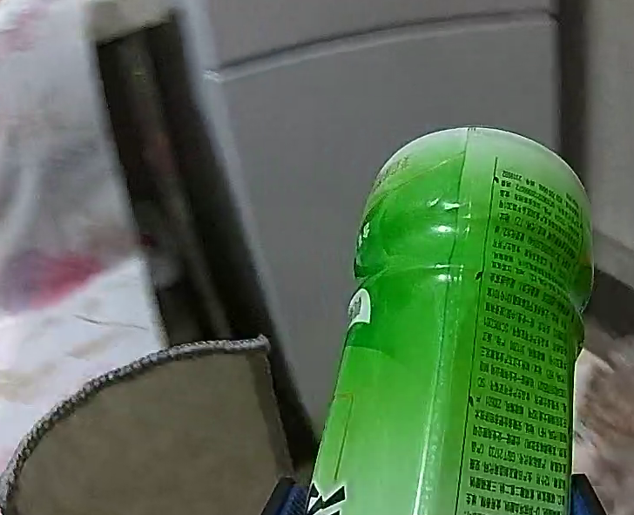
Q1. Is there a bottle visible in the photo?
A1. Yes, a bottle is visible in the photo.

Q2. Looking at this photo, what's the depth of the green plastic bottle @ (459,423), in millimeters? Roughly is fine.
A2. 93mm

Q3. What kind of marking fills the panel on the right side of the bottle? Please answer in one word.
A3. Text

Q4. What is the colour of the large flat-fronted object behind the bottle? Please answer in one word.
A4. Grey

